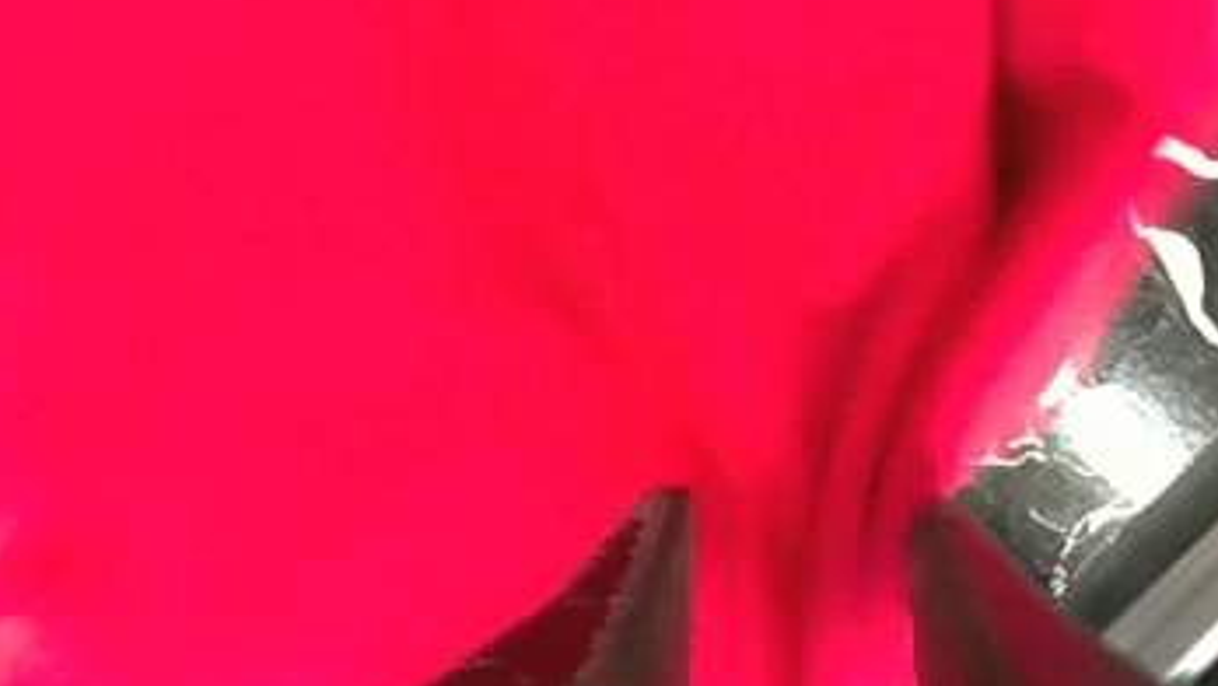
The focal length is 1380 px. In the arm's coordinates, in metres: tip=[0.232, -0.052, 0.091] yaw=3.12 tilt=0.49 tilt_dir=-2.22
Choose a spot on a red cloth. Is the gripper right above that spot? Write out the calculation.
Red cloth: at (400, 29)
Spot straight below the gripper: (718, 375)
Error right in the image ≈ -0.033 m
Error up in the image ≈ 0.040 m
Image right, in the arm's axes = (cos(yaw), sin(yaw)) = (cos(3.12), sin(3.12)) = (-1.000, 0.022)
Image up, in the arm's axes = (-sin(yaw), cos(yaw)) = (-0.022, -1.000)
Move = error right × image right + error up × image up = -0.033 × (-1.000, 0.022) + 0.040 × (-0.022, -1.000) = (0.032, -0.041) m
Goal = tip + move = (0.232, -0.052) + (0.032, -0.041) = (0.264, -0.093) m
Length of the move = √(0.032² + (-0.041)²) = 0.052 m
Lined up (within 0.02 m)? 0.052 ≥ 0.02, so no
